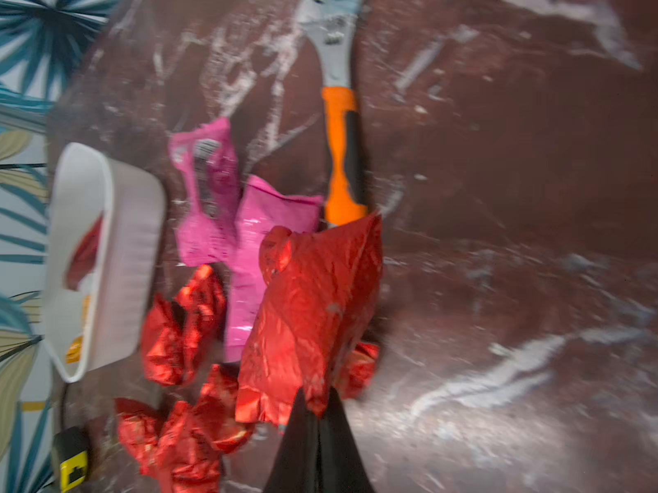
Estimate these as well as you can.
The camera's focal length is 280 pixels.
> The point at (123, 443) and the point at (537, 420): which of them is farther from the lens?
the point at (123, 443)
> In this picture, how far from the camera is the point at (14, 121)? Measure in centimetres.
roughly 58.0 cm
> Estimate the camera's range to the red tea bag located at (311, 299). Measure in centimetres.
roughly 9.2 cm
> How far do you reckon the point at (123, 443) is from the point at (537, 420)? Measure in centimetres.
roughly 37.3 cm
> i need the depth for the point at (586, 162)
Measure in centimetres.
roughly 13.9 cm
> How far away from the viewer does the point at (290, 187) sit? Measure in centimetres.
roughly 22.8 cm
